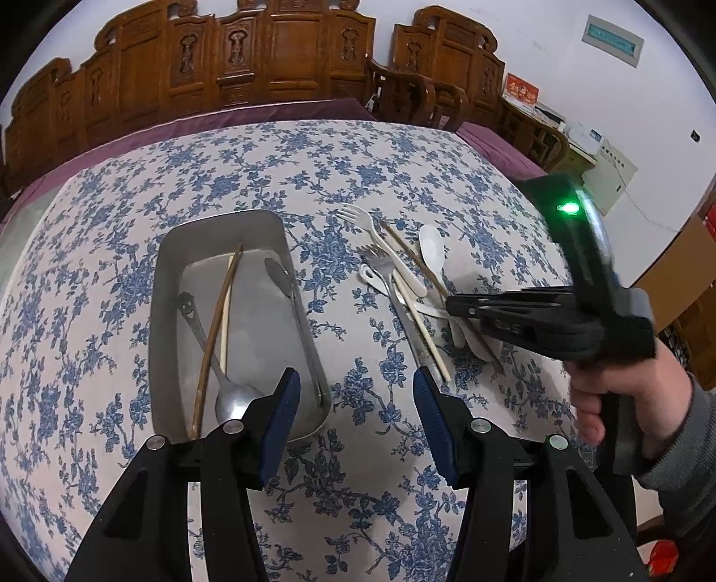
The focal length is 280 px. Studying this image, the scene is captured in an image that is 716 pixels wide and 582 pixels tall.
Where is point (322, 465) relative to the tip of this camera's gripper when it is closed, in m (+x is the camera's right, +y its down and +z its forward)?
(-0.026, 0.087, 0.052)

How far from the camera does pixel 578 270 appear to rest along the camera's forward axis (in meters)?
0.11

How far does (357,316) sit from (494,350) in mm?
148

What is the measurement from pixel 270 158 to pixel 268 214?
0.24 meters

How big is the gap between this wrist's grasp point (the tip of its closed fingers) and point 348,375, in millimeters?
100

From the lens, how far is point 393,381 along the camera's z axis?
0.23 metres

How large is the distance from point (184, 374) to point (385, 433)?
176 millimetres

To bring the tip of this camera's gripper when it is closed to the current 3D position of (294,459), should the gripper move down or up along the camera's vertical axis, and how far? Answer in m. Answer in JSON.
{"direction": "down", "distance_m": 0.082}

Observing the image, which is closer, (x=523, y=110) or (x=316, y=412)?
(x=316, y=412)

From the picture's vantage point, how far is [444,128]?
74.9cm

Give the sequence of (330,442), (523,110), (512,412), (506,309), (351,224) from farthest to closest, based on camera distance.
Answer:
(523,110) → (351,224) → (512,412) → (330,442) → (506,309)

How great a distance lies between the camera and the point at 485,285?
0.32m

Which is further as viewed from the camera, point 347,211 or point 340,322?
point 347,211

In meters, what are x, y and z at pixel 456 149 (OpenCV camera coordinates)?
(0.245, -0.384, 0.572)

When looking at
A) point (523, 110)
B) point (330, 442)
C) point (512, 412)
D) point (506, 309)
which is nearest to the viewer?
point (506, 309)

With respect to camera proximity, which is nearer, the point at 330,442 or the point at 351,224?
the point at 330,442

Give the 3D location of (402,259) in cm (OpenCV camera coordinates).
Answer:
(5.2, -5.3, 31.4)

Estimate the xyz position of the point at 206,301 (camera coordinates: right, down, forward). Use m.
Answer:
(-0.147, -0.003, 0.238)

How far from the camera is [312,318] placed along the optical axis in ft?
0.83

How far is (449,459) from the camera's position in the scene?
7.0cm

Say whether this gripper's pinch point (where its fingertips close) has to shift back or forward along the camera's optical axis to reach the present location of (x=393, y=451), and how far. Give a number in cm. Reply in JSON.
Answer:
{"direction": "forward", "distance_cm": 6.6}

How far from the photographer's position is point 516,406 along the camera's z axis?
0.759 feet

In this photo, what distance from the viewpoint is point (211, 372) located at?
20.4 cm

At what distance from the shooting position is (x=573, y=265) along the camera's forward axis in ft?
0.38

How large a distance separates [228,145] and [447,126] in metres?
0.68

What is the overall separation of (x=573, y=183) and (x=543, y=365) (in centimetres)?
23.3

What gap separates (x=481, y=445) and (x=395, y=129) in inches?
27.36
